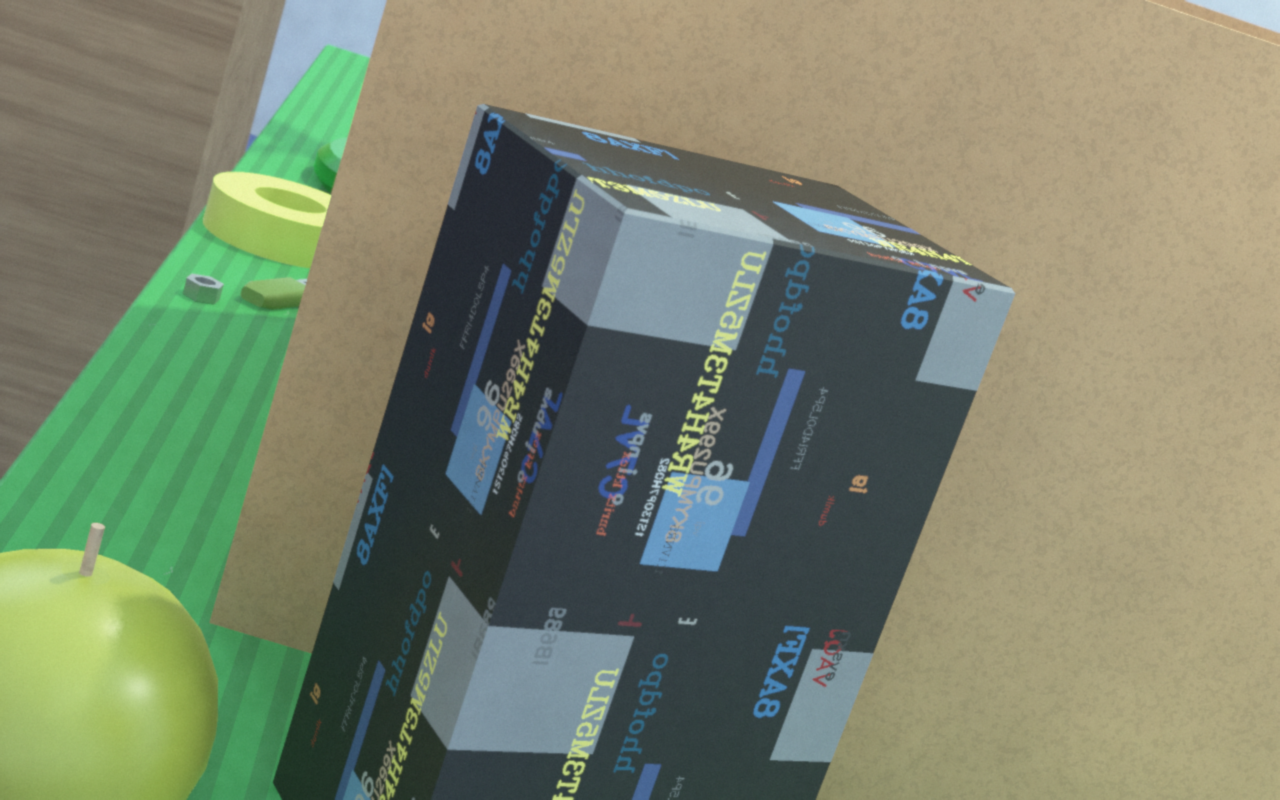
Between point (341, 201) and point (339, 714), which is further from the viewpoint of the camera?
point (341, 201)

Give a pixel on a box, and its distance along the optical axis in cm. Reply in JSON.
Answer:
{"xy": [637, 481], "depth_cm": 36.7}

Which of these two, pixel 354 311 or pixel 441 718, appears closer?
pixel 441 718

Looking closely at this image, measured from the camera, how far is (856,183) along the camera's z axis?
18.51 inches

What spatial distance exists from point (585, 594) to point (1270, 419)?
20.4cm

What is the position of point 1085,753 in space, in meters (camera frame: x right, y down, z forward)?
(0.116, 0.092, 0.513)

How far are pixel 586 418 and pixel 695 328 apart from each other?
0.026 metres

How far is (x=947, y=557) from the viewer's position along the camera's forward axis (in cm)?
49.8

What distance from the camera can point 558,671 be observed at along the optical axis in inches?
14.86

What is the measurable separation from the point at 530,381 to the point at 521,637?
0.159 feet

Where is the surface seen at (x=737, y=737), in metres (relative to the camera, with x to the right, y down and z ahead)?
(0.020, 0.070, 0.406)

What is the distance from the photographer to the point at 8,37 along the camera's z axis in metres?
1.723

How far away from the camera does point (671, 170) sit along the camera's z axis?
0.393 meters

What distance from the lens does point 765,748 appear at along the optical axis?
0.411 meters

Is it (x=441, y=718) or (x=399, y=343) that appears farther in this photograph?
(x=399, y=343)

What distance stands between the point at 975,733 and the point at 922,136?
0.515 feet

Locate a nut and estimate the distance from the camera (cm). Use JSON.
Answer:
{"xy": [203, 289], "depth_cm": 74.6}

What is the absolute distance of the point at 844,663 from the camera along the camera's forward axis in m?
0.412

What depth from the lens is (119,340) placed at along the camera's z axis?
680 millimetres
